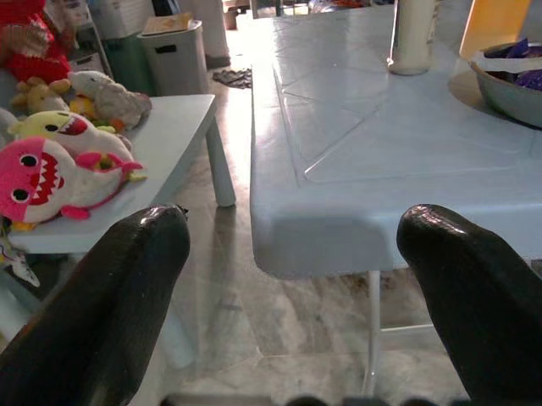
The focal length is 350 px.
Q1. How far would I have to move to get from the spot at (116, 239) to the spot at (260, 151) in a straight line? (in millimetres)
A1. 180 millimetres

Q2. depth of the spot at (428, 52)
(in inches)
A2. 13.7 inches

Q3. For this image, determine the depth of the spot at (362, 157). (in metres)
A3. 0.231 metres

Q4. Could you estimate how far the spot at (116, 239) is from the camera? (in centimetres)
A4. 7.4 centimetres

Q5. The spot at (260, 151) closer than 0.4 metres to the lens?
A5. yes

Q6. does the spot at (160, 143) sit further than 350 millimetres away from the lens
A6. yes

